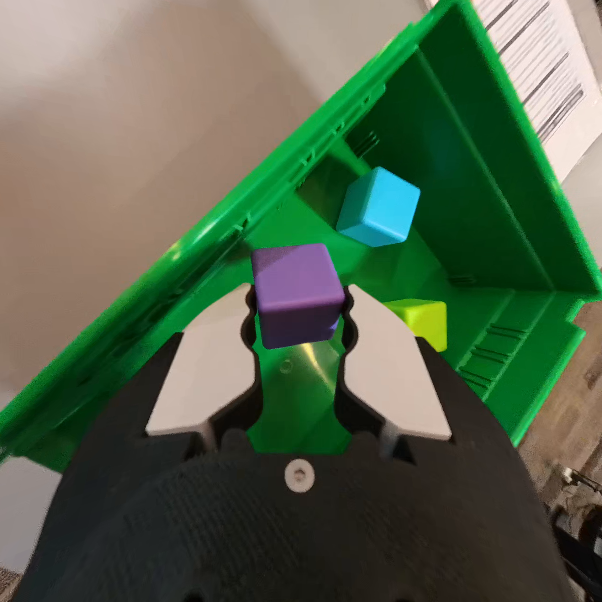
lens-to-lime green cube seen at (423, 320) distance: 198 millimetres
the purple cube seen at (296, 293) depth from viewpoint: 116 millimetres
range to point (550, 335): 180 millimetres
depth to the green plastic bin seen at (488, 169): 162 millimetres
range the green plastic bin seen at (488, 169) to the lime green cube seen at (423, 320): 109 millimetres
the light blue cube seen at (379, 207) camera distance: 177 millimetres
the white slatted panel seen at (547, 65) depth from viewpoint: 280 millimetres
